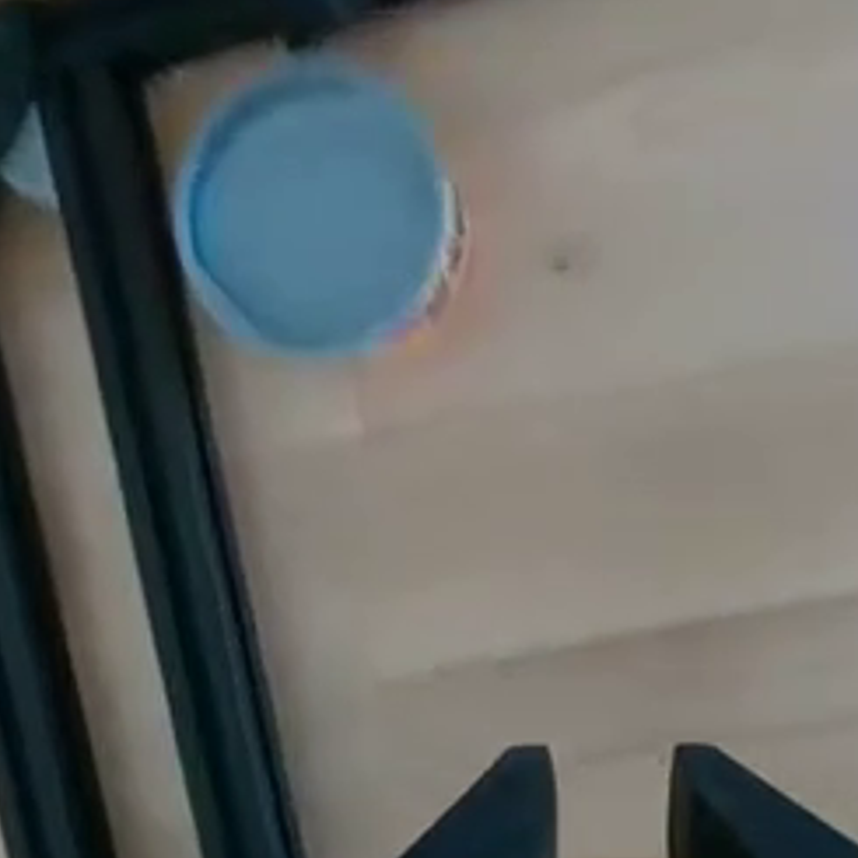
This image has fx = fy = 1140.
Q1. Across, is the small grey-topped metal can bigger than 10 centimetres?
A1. No.

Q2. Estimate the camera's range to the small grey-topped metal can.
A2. 25.7 centimetres.

